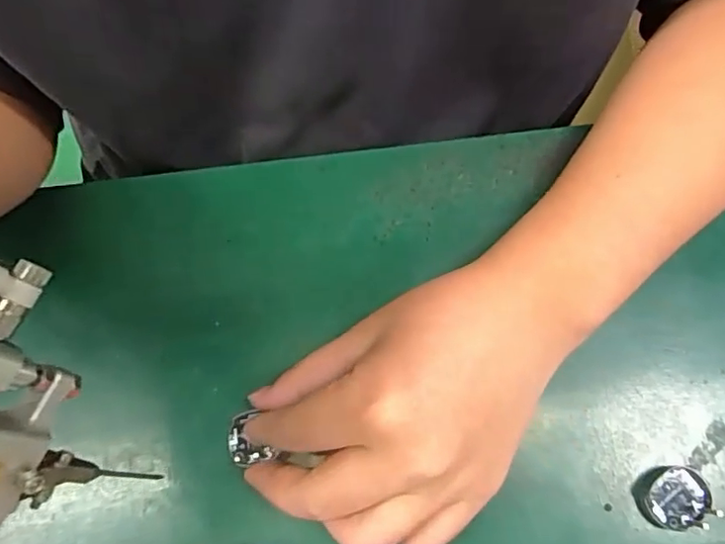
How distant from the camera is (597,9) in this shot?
9.69 inches

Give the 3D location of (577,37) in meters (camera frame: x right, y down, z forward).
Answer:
(0.104, -0.113, 0.259)

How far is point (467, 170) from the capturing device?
0.993 feet

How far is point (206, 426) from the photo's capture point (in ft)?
0.893

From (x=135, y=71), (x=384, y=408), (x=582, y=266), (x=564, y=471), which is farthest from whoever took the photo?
(x=135, y=71)

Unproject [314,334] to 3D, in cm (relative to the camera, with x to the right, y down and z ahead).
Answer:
(-2.2, 3.2, 28.0)

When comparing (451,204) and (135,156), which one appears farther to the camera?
(135,156)

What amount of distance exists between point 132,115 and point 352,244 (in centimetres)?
12.7

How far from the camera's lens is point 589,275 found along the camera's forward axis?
0.220m

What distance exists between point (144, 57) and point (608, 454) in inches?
10.96

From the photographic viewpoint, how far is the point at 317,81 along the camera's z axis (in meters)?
0.283

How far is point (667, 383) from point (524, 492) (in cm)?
8.8

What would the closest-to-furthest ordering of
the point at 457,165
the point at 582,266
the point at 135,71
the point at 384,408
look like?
the point at 384,408
the point at 582,266
the point at 135,71
the point at 457,165

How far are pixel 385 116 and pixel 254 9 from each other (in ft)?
0.286

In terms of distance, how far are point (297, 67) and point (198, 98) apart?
5.4cm

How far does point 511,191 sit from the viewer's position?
11.38 inches

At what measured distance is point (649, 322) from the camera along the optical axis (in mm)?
266

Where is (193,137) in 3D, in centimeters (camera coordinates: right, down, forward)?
(-9.0, -7.3, 32.1)

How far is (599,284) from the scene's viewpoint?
8.70 inches

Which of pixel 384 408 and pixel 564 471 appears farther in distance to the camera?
pixel 564 471

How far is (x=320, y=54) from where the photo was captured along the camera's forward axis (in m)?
0.268

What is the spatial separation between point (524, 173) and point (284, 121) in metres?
0.134

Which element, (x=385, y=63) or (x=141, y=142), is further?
(x=141, y=142)
